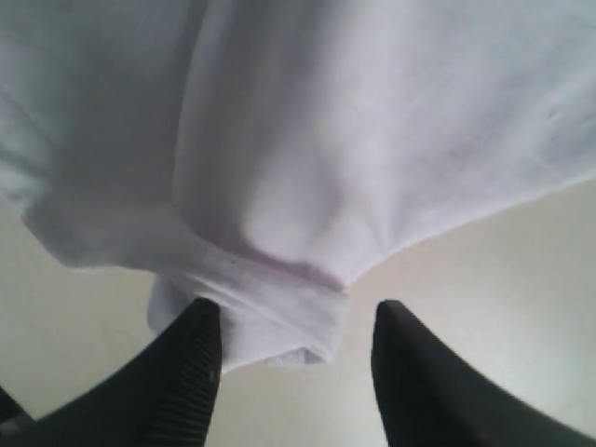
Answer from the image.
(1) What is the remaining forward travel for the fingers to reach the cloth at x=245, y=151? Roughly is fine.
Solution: 2 cm
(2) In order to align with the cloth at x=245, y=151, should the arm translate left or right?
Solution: left
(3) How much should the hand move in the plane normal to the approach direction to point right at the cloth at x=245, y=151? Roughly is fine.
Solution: left: 2 cm / up: 4 cm
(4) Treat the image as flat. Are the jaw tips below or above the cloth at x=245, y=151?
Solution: below
